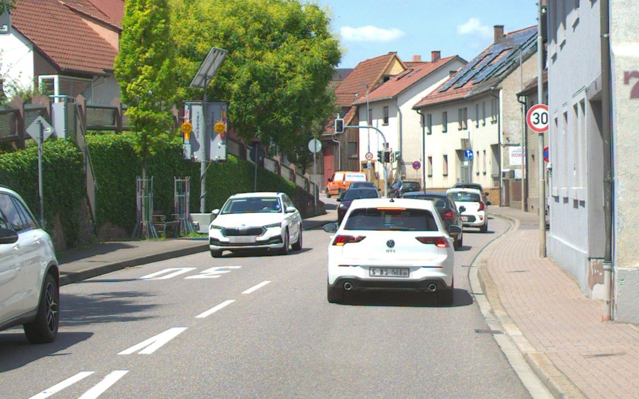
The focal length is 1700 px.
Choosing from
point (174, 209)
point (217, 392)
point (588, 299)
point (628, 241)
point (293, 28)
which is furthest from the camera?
point (293, 28)

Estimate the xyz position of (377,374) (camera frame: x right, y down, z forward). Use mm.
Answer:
(500, 1487, 14545)

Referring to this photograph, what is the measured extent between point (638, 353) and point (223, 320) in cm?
628

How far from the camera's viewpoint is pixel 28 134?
3540cm

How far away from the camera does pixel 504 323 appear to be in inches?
813

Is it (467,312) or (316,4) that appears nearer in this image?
(467,312)

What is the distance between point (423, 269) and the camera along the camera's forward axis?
22.4m

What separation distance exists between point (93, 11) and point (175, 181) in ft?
75.0

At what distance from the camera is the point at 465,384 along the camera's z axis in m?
13.8

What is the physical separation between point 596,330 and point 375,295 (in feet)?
14.5

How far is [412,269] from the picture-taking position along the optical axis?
22.3 metres

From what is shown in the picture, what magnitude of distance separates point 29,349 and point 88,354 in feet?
3.40

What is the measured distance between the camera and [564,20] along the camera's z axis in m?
33.3

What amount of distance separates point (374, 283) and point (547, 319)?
8.49ft

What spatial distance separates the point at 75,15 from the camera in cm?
6941

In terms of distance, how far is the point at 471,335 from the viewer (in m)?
18.8

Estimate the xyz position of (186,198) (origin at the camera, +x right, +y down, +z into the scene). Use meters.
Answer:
(-4.02, -0.03, 51.62)

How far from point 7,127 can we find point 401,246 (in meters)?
12.4

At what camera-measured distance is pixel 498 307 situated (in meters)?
23.2

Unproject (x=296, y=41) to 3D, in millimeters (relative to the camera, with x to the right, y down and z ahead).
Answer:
(-830, -5793, 62846)

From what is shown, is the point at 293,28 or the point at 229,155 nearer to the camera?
the point at 229,155

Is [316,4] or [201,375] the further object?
[316,4]

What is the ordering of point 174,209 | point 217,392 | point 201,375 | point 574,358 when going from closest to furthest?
point 217,392
point 201,375
point 574,358
point 174,209
